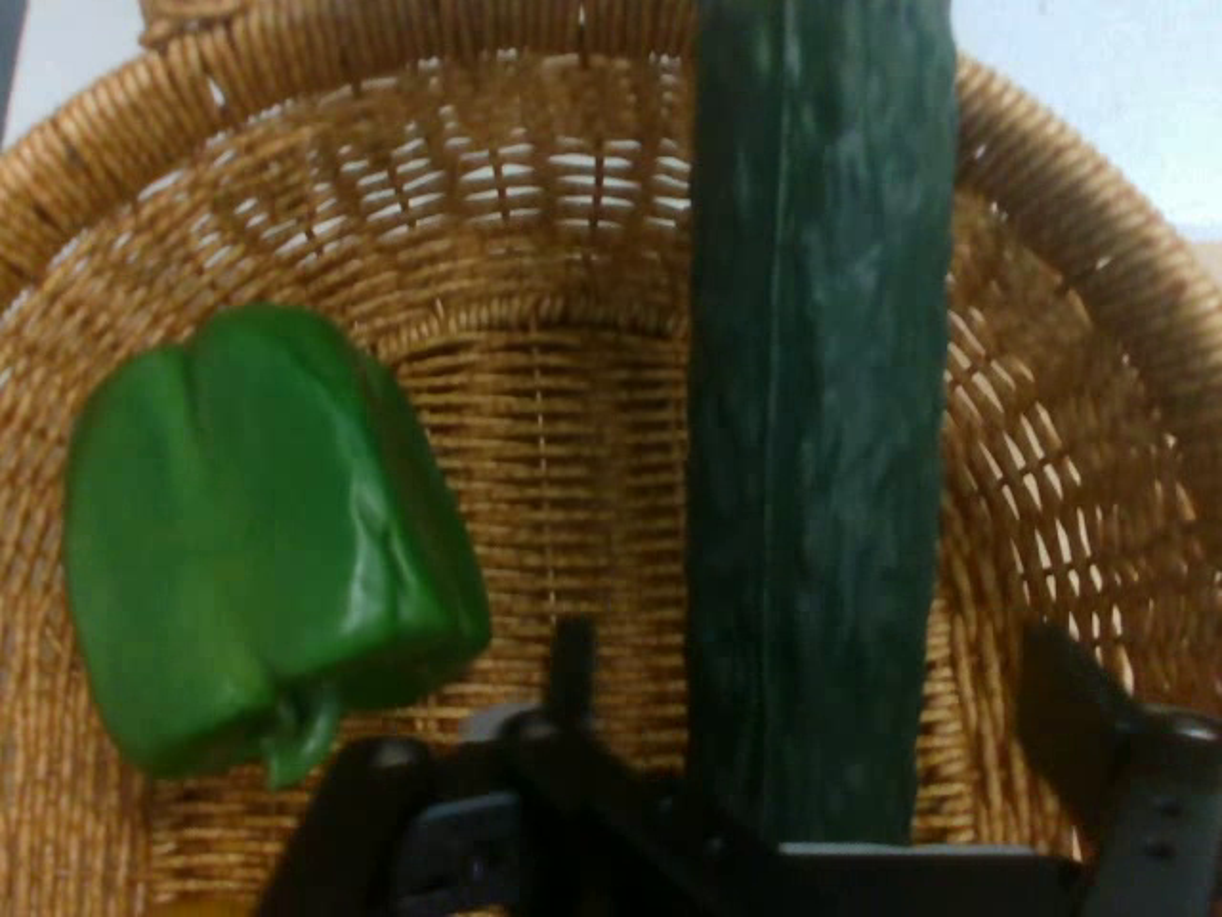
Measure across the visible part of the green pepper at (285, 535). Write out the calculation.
Physical size ~ 7.2 cm
Endpoints: (74, 629), (437, 468)
Size in pixels = sqrt((437 - 74)**2 + (629 - 468)**2) = 397 px
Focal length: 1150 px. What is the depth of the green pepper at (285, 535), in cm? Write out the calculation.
Depth = focal length * physical size / size in pixels = 1150 * 7.2 / 397 = 20.9 cm
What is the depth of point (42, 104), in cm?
32.3
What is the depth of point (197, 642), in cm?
19.4
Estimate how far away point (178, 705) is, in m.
0.19
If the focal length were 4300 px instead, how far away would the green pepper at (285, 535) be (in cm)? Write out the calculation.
Depth = focal length * physical size / size in pixels = 4300 * 7.2 / 397 = 78.0 cm
